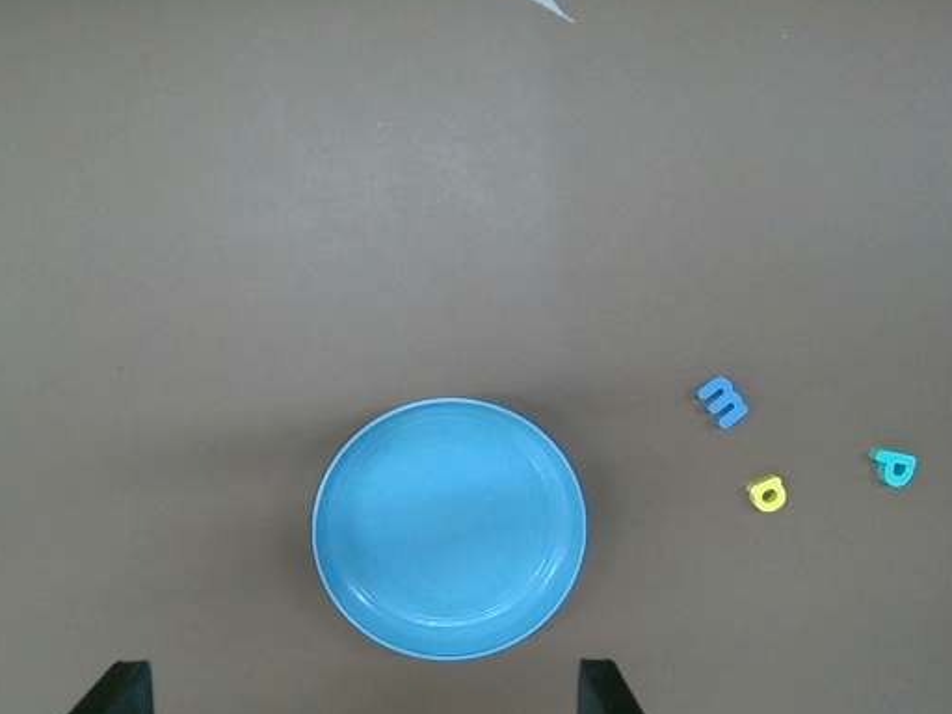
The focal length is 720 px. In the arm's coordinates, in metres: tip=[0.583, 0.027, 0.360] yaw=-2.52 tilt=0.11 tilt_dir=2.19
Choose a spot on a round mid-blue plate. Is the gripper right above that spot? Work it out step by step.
Round mid-blue plate: at (450, 506)
Spot straight below the gripper: (398, 392)
Gap right in the image ≈ 0.036 m
Gap up in the image ≈ -0.085 m
Image right, in the arm's axes = (cos(yaw), sin(yaw)) = (cos(-2.52), sin(-2.52)) = (-0.813, -0.582)
Image up, in the arm's axes = (-sin(yaw), cos(yaw)) = (0.582, -0.813)
Move = gap right * image right + gap up * image up = 0.036 * (-0.813, -0.582) + (-0.085) * (0.582, -0.813) = (-0.079, 0.048) m
Goal = tip + move = (0.583, 0.027) + (-0.079, 0.048) = (0.504, 0.075) m
Length of the move = sqrt((-0.079)^2 + 0.048^2) = 0.092 m
Lined up (within 0.02 m)? 0.092 >= 0.02, so no
